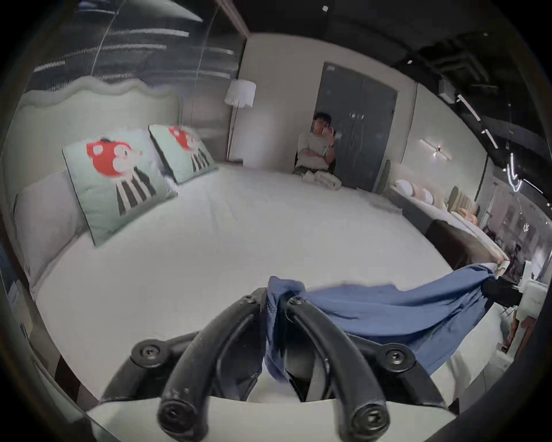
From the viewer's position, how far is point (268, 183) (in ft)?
3.238

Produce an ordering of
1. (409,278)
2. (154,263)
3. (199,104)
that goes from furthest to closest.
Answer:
(199,104) > (409,278) > (154,263)

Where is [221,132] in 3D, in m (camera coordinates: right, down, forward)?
(-0.822, -1.310, 2.118)

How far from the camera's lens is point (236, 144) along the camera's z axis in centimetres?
256.6

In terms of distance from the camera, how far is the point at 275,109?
226.7 cm

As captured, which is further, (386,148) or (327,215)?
(386,148)

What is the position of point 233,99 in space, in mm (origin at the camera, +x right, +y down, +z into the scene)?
(-540, -1499, 1622)

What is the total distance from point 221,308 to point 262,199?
1.800ft

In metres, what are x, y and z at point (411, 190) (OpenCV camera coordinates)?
(2.281, -0.517, 2.119)

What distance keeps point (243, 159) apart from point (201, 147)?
6.018 feet

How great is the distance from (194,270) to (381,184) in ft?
10.649

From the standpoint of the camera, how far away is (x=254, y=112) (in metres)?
2.303

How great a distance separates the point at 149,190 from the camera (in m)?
0.484

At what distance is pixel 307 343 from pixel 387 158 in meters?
3.402

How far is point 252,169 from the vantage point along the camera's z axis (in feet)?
4.069

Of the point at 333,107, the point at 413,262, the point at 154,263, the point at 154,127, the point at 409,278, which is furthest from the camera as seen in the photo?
the point at 333,107

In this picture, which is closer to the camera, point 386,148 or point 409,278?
point 409,278

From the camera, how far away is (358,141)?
2420 millimetres

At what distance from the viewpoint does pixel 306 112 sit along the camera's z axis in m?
2.262

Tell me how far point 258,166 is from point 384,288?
269.0cm

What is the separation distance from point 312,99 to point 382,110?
1305mm

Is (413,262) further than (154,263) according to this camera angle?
Yes

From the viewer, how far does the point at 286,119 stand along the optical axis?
2334 mm
